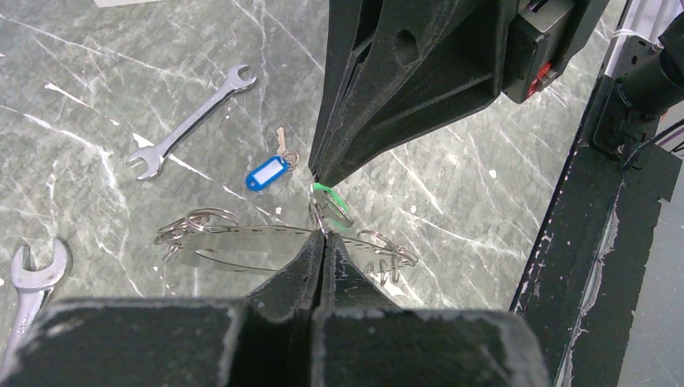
<question>How long would a straight line from point (297, 134) to point (666, 289) be?
a) 44 cm
b) 95 cm
c) 20 cm</question>
<answer>a</answer>
<question>Tell me how far into the scene point (541, 267) sits, measured from the camera.
a) 53 cm
b) 38 cm</question>
<answer>b</answer>
<question>How much farther into the scene does point (68, 30) lie than point (377, 325)?
a) 156 cm
b) 76 cm
c) 37 cm</question>
<answer>c</answer>
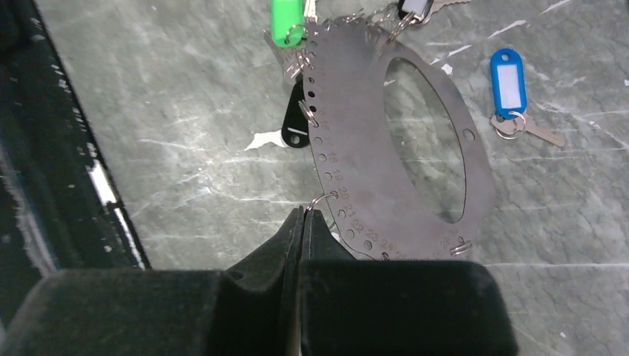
<question>How long would a straight line from point (18, 229) to point (156, 153) be?
a) 25 cm
b) 12 cm
c) 54 cm</question>
<answer>b</answer>
<question>Tell me how far into the scene point (288, 68) sits, measured from the camera.
a) 11 cm
b) 22 cm</question>
<answer>b</answer>
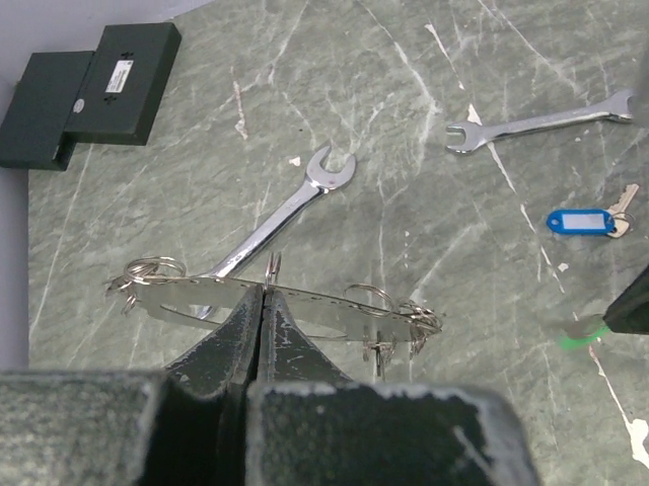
<question>How long would a straight line from point (577, 170) to point (581, 311) be?
a) 7 cm
b) 2 cm
c) 4 cm
d) 13 cm</question>
<answer>d</answer>
<question>Tell me how far into the scene point (207, 53) sits, measured from the camera.
a) 102 cm
b) 197 cm
c) 52 cm</question>
<answer>c</answer>
